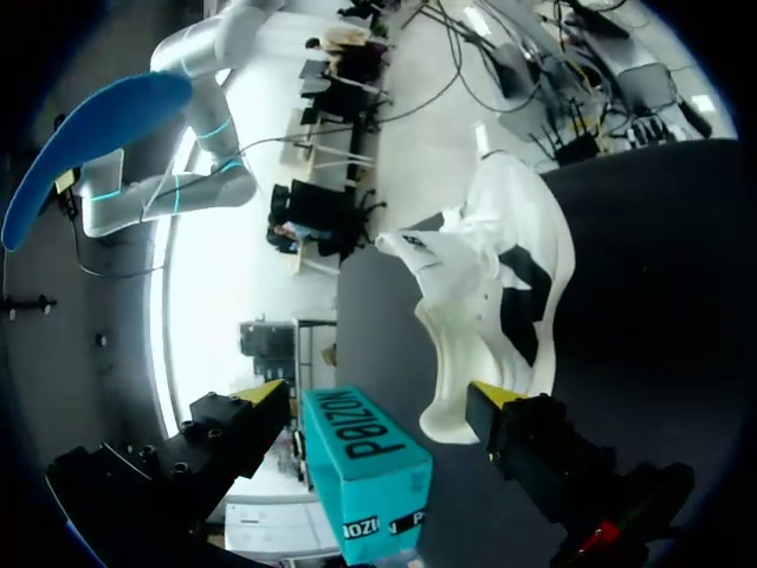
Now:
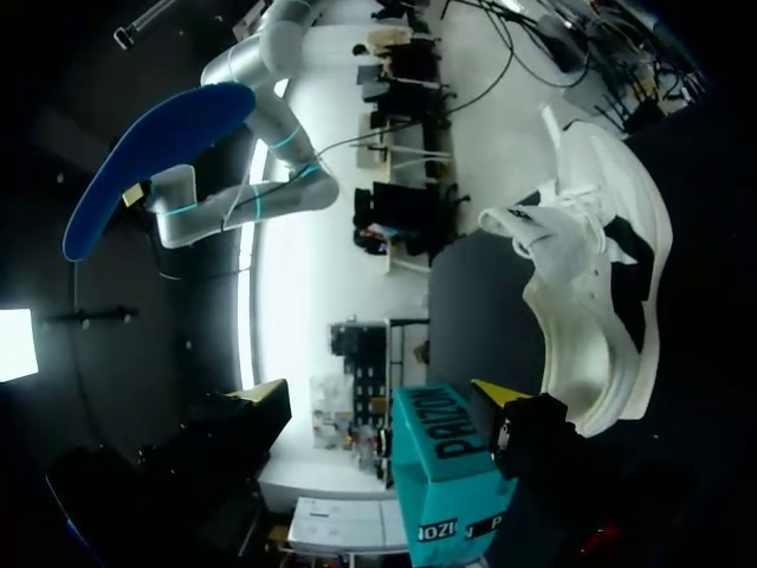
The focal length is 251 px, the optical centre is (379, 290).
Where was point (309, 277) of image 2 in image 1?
[220, 273]
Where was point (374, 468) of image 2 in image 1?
[294, 470]
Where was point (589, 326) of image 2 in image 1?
[478, 343]
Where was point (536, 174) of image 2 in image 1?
[455, 190]
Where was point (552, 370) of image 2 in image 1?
[445, 381]
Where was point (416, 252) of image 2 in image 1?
[328, 253]
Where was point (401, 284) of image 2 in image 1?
[310, 285]
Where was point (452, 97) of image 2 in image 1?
[388, 104]
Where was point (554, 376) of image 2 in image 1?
[446, 387]
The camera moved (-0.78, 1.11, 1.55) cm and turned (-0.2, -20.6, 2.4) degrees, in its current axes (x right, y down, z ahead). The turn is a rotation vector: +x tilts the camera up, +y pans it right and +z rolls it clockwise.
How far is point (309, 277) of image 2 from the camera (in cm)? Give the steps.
Match in image 1: (220, 273)
Lens distortion: too large to triangulate
Depth ~ 315.0 cm
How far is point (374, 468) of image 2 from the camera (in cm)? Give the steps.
Match in image 1: (294, 470)
Lens distortion: too large to triangulate
Depth ~ 301.4 cm
